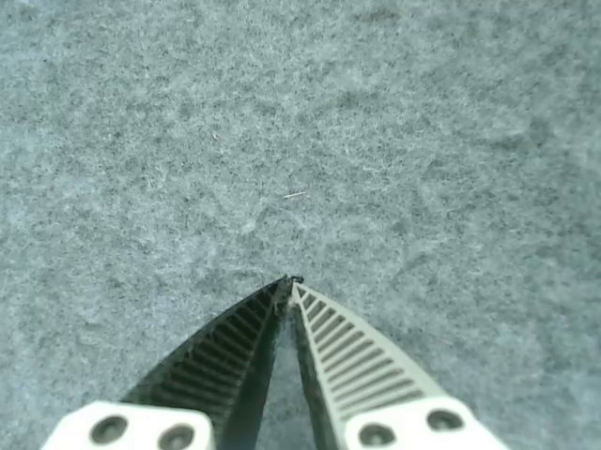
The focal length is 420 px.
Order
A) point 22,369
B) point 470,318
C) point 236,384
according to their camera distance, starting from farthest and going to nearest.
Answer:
1. point 22,369
2. point 470,318
3. point 236,384

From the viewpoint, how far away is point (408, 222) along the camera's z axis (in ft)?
0.44

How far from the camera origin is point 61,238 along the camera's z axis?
0.506 feet

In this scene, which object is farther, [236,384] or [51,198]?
[51,198]

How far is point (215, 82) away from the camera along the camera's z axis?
0.15 metres

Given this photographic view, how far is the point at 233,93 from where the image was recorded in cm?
14.9

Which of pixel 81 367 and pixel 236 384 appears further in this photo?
pixel 81 367

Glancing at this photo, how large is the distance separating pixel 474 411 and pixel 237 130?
0.12m

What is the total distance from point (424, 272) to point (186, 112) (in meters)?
0.10

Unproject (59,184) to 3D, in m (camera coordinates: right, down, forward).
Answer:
(-0.089, -0.015, 0.157)

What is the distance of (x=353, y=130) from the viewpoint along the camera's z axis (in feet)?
0.46

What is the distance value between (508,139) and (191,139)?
0.344ft

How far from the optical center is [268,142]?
145 mm

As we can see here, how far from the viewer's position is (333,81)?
0.14 meters

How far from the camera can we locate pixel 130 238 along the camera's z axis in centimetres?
15.0

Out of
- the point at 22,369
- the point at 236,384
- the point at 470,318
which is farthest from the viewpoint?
the point at 22,369

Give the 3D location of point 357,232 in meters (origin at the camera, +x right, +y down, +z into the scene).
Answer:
(0.019, 0.003, 0.137)

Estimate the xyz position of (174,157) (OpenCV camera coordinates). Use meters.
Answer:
(-0.045, -0.024, 0.150)

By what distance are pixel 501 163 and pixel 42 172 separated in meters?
0.16

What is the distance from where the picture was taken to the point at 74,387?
14.7 centimetres

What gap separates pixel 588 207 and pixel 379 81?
0.07 meters

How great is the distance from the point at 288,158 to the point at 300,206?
1.7 cm
